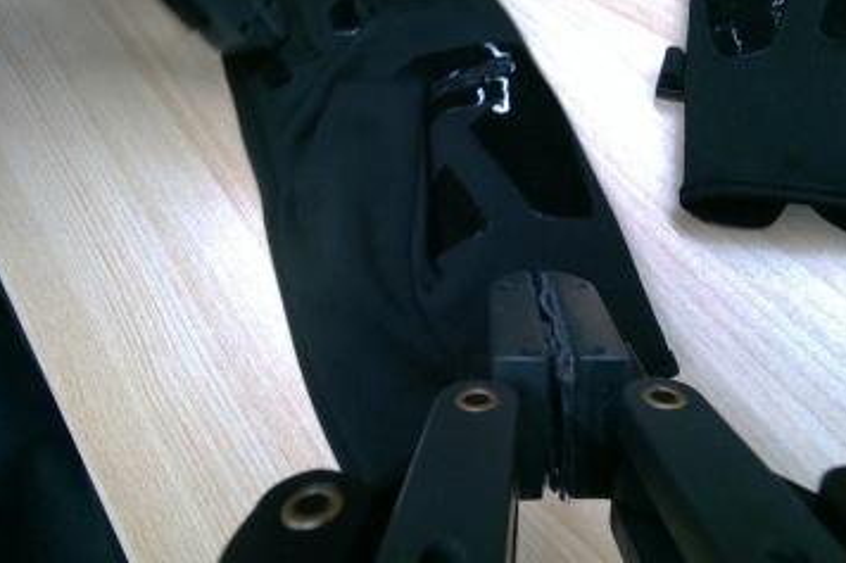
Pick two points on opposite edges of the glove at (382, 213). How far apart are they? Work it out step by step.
Physical size: about 10.2 cm
Edge pixels: (274, 253), (576, 144)
Size in pixels = sqrt((576 - 274)^2 + (253 - 144)^2) = 321 px
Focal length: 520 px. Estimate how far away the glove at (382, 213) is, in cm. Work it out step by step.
Distance = focal length * physical size / size in pixels = 520 * 10.2 / 321 = 16.5 cm
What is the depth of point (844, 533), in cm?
5.2
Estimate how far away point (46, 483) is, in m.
0.18
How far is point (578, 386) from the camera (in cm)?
7.5
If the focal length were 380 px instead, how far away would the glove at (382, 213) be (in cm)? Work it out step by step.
Distance = focal length * physical size / size in pixels = 380 * 10.2 / 321 = 12.1 cm
